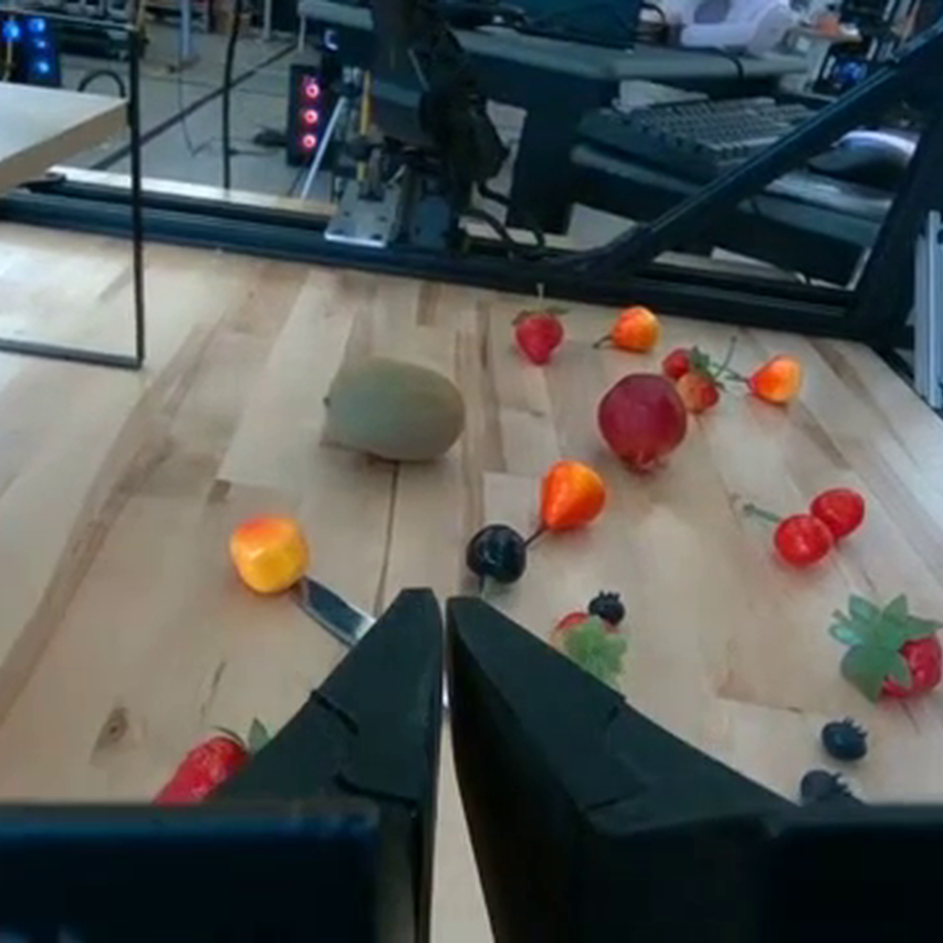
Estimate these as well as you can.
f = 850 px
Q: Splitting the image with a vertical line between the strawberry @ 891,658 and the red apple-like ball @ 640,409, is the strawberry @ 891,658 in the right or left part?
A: right
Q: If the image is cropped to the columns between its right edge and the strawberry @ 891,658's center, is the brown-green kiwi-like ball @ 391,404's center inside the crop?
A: no
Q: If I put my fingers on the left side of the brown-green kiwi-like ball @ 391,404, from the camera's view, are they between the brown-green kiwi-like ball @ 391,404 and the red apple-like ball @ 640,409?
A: no
